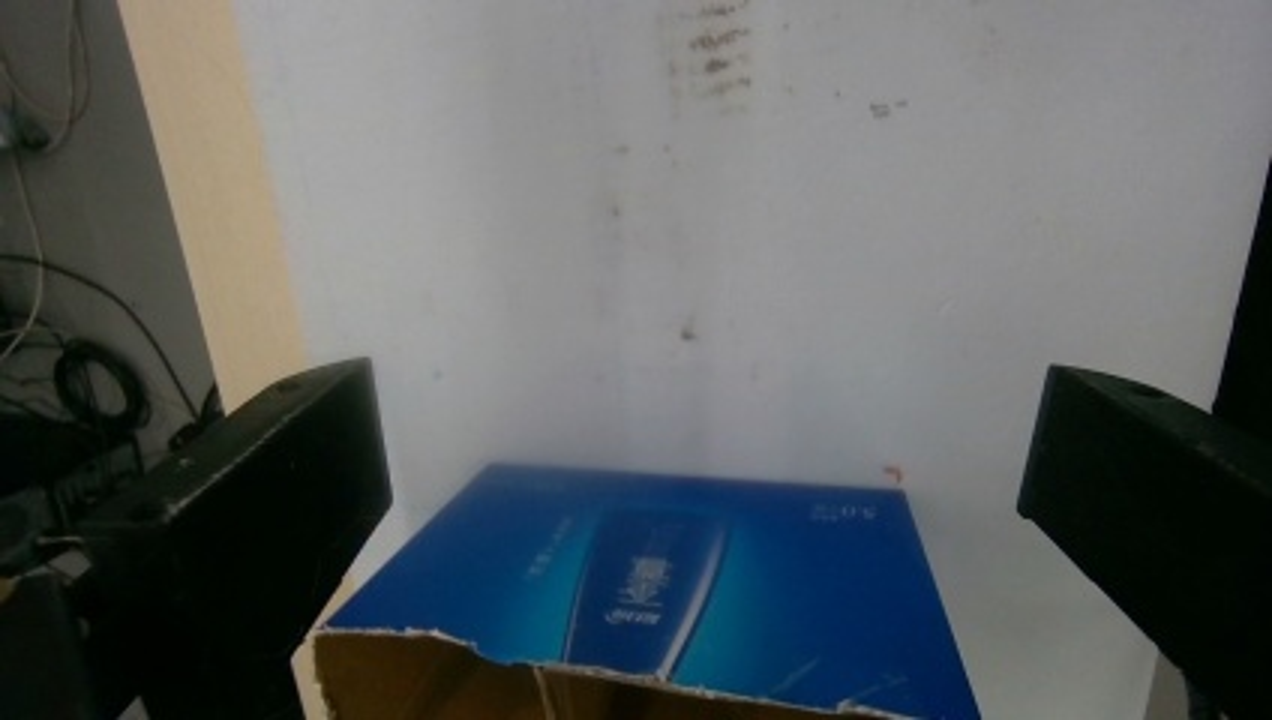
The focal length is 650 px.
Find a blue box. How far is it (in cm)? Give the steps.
Position in the image: (589, 586)
Endpoints: (361, 590), (937, 593)
Apparent size = √((937 - 361)² + (593 - 590)²) = 576 px
Real size ≈ 24.7 cm
Depth = focal length · real size / apparent size = 650 · 24.7 / 576 = 27.9 cm
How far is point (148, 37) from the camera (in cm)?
39.1
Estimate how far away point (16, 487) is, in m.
1.18
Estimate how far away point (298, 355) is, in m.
0.43
